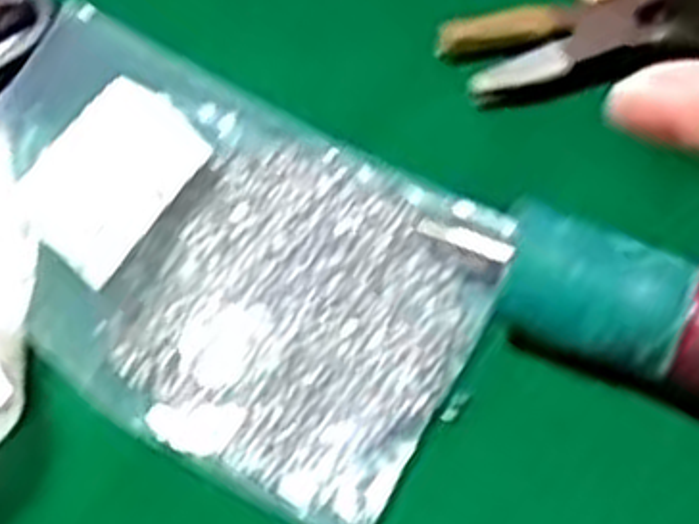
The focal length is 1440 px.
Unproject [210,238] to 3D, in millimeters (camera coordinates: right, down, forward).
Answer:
(-34, -6, 355)

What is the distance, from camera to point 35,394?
33.0 centimetres

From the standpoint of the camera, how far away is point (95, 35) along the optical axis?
371mm

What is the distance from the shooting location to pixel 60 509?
0.320 metres

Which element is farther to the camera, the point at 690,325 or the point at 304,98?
the point at 304,98

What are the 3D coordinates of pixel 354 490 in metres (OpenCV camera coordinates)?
(0.001, 0.051, 0.322)

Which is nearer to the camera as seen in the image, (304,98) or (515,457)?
(515,457)

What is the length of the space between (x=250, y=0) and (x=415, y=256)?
0.101m

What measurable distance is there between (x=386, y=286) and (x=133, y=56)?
0.092 metres

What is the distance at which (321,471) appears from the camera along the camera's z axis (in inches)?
12.74

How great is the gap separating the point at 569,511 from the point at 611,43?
0.422ft

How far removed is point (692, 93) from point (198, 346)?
5.00 inches

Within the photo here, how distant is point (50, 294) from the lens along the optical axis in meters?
0.336

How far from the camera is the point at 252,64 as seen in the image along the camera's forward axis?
40.8 cm

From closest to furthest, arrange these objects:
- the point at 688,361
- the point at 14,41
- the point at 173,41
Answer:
the point at 688,361, the point at 14,41, the point at 173,41

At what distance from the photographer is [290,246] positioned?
13.89 inches

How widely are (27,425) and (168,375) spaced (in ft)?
0.112

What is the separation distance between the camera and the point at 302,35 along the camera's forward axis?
40.7 centimetres

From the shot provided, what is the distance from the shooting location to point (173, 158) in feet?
1.166

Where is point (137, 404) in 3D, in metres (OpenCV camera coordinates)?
(-0.049, 0.033, 0.331)

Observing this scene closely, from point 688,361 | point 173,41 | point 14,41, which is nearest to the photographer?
point 688,361

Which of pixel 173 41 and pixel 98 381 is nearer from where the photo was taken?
pixel 98 381
